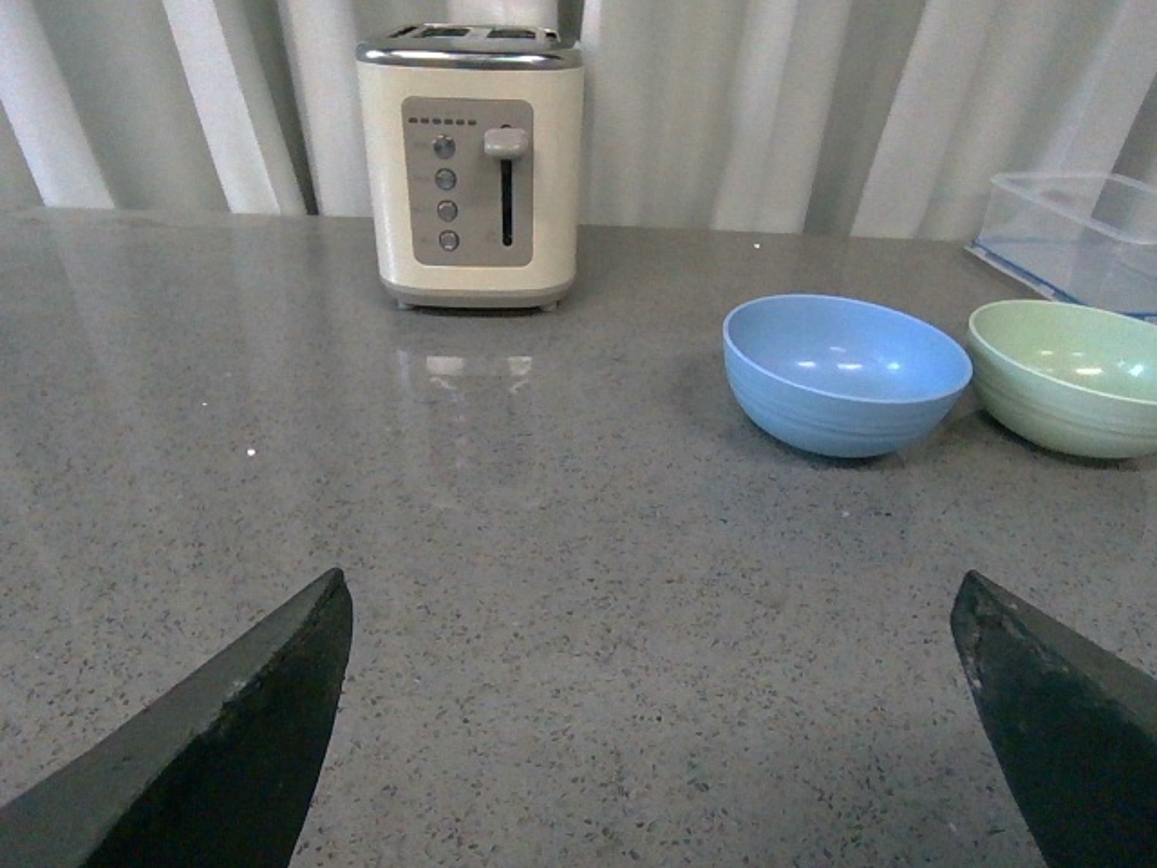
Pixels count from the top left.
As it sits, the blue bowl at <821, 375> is 6 cm tall.
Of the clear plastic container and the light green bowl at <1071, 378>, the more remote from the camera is the clear plastic container.
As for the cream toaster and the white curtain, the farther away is the white curtain.
